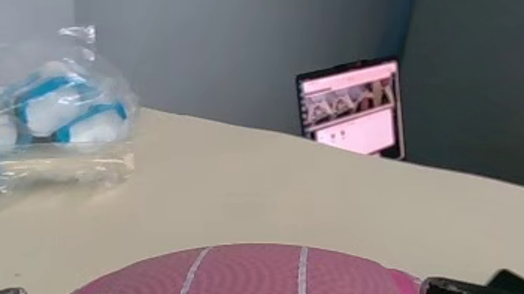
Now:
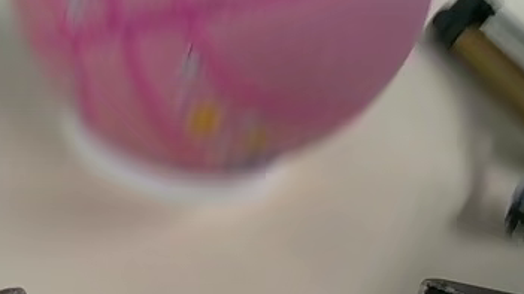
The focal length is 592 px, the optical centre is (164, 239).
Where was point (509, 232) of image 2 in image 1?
out of view
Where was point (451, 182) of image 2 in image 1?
out of view
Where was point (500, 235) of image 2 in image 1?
out of view
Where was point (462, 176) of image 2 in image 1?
out of view
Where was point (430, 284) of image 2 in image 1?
on the gripper
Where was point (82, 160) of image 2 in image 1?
out of view
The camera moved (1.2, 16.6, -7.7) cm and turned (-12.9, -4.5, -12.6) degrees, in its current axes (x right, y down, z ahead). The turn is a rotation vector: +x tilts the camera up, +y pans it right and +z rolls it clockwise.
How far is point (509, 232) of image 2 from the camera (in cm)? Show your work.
Match in image 1: out of view, so can't triangulate
Depth ≈ 25.5 cm
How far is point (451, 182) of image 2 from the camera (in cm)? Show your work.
Match in image 1: out of view, so can't triangulate
Depth ≈ 27.5 cm
